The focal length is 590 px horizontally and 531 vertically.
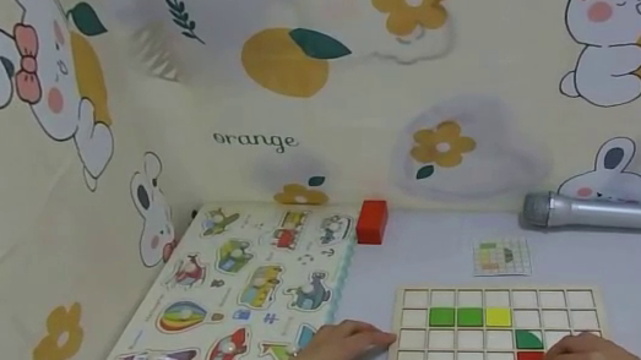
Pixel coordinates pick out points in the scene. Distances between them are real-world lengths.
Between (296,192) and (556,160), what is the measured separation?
0.329 metres

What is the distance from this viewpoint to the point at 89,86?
0.573 meters

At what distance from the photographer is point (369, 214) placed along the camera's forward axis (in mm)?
724

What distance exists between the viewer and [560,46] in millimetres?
526

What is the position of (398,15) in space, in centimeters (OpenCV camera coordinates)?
(7.1, -16.2, 53.8)

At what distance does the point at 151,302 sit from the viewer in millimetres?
684

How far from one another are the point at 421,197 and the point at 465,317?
196 mm

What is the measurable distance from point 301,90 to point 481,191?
0.829 feet

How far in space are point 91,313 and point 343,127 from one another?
323 mm

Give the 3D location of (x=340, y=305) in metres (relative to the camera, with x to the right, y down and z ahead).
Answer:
(0.022, 0.151, 0.636)

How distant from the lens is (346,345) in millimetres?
522

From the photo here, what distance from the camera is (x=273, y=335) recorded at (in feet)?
2.019

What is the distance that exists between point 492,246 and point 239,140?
0.326 metres

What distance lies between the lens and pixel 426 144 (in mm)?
651

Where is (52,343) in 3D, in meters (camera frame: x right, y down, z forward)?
(-0.221, 0.154, 0.527)

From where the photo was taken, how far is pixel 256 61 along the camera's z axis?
0.607 m

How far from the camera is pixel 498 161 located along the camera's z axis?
2.154 feet
